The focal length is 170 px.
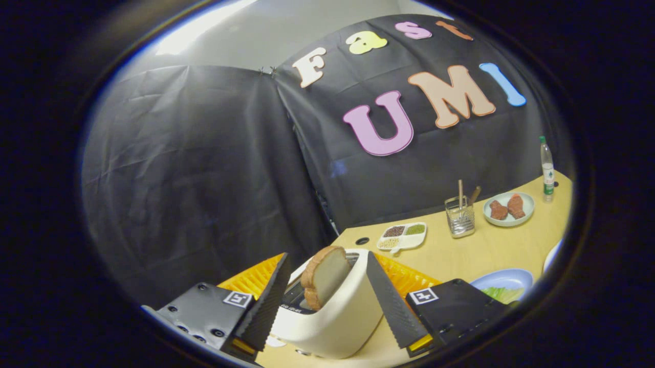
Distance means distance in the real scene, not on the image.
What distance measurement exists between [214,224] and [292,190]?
0.434 metres

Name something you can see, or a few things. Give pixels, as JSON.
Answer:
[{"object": "light blue plate", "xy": [504, 278]}, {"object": "wooden table", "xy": [481, 250]}, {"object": "ridged orange tray", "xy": [407, 278]}, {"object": "bottle", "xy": [547, 171]}, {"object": "wire utensil holder", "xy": [459, 217]}, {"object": "cream toaster", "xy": [343, 322]}]

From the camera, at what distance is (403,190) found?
753 millimetres

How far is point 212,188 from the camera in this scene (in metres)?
0.532

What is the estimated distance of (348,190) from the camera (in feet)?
2.981

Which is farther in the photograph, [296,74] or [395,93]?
[296,74]

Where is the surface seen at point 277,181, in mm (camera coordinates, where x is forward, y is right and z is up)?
(783, -262, 52)

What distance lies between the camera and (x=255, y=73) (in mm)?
841

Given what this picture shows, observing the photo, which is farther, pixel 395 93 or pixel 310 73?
pixel 310 73

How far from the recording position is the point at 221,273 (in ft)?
1.453

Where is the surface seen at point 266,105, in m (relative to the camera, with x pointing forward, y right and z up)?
(0.861, -0.403, 0.612)

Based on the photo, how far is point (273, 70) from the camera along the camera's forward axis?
0.966m

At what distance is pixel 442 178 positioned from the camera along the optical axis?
2.095 feet

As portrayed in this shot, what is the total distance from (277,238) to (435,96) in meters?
1.026

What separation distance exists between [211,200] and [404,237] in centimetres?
71.0

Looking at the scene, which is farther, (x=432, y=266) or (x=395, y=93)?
(x=395, y=93)

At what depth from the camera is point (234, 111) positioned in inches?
26.64

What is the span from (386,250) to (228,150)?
0.770 meters
